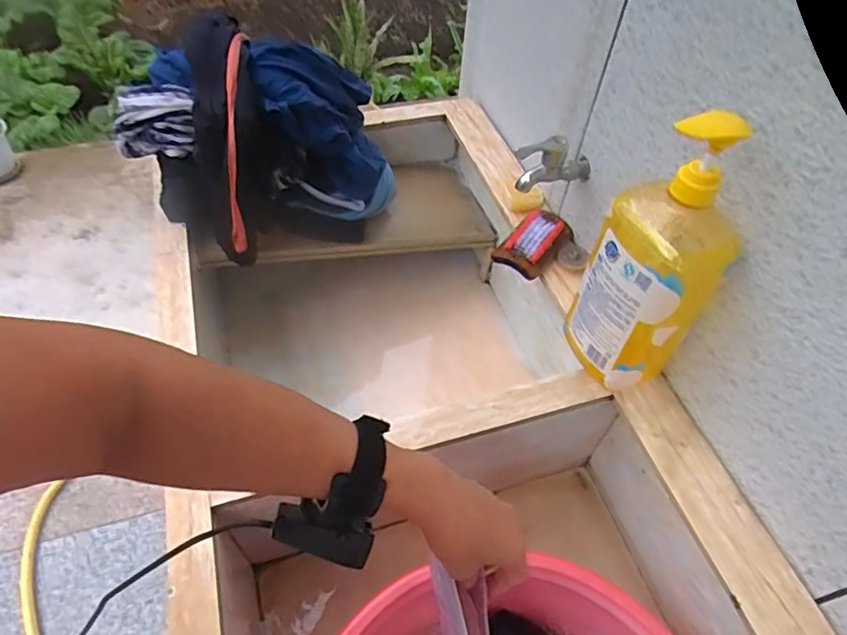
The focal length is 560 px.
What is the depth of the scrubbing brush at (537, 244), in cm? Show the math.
Edges: (558, 215), (511, 268)
Actual span across the line of sight ≈ 9.1 cm
Span in pixels = sqrt((558 - 511)^2 + (268 - 215)^2) = 71 px
Depth = focal length * actual span / span in pixels = 560 * 9.1 / 71 = 71.8 cm
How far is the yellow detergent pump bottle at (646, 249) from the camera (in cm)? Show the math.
Edges: (744, 119), (586, 372)
Actual span across the line of sight ≈ 27.4 cm
Span in pixels = sqrt((744 - 586)^2 + (372 - 119)^2) = 298 px
Depth = focal length * actual span / span in pixels = 560 * 27.4 / 298 = 51.5 cm
